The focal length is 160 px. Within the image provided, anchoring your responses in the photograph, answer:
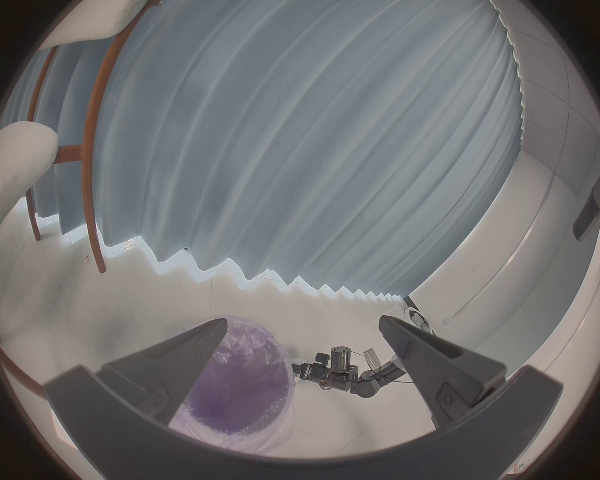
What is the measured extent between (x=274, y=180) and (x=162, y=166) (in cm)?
34.7

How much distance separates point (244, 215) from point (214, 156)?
0.223 m

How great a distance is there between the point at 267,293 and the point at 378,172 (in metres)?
0.697

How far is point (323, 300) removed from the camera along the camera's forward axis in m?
0.931

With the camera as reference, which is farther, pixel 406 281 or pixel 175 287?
pixel 406 281

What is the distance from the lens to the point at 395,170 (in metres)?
0.527

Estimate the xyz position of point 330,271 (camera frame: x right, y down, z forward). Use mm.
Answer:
(165, 171, 862)

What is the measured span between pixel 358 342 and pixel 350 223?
68.1 centimetres

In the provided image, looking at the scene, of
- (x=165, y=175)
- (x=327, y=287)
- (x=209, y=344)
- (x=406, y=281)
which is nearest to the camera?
(x=209, y=344)

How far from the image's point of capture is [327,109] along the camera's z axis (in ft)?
1.327

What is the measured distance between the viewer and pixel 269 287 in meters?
0.760

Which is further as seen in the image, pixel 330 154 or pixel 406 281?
pixel 406 281

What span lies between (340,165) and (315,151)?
0.090 metres

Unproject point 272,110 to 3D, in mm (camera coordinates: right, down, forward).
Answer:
(-70, -322, 329)

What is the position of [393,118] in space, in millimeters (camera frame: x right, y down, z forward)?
(346, -453, 458)

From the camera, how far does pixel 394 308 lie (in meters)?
1.479

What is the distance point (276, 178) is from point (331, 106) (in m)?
0.289

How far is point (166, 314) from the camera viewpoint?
0.383m

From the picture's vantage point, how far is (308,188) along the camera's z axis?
49.7cm

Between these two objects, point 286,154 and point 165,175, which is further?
point 286,154

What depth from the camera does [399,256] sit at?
101.4 cm

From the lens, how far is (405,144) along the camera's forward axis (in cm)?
48.4

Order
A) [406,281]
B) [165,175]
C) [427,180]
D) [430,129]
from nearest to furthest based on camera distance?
1. [165,175]
2. [430,129]
3. [427,180]
4. [406,281]
